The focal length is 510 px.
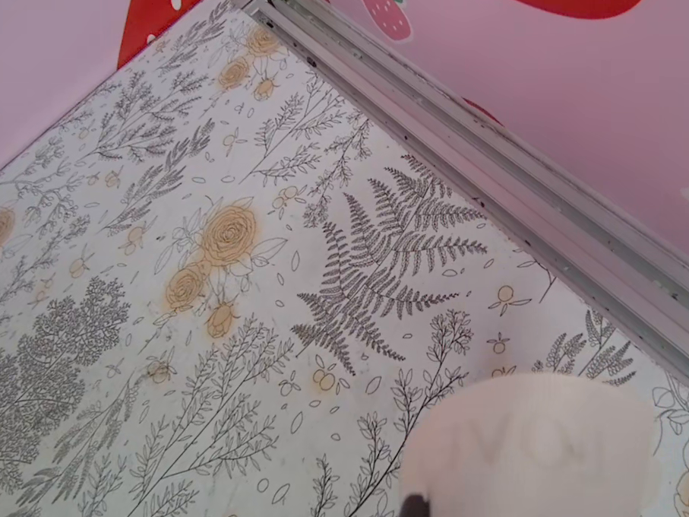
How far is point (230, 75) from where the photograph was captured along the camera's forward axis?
42.8cm

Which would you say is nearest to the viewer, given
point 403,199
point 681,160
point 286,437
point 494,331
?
point 681,160

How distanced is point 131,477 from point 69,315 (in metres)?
0.125

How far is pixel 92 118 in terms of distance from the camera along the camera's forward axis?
1.549 ft

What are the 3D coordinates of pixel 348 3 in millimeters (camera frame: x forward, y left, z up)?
(439, -6, 207)

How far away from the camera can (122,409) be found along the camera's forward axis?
13.15 inches

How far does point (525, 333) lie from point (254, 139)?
9.33 inches

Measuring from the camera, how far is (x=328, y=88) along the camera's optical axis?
377 mm

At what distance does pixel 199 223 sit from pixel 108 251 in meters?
0.073

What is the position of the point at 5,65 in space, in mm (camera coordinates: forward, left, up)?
(480, 278, 154)

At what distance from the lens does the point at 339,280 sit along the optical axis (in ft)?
1.013

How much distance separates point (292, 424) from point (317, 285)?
74 mm

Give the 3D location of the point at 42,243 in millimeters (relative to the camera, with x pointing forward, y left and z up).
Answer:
(429, 220, 12)

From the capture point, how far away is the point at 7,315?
1.345 ft

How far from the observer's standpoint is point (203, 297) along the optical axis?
0.344m

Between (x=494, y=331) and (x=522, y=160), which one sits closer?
(x=494, y=331)

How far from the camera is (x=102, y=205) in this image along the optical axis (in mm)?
420

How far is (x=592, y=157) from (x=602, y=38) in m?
0.091

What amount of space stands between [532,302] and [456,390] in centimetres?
5.7

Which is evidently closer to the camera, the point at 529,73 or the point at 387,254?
the point at 529,73

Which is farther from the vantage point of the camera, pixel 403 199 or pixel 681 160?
pixel 403 199

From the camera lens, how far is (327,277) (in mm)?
313

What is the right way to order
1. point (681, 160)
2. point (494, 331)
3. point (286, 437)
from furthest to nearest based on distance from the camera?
point (286, 437), point (494, 331), point (681, 160)
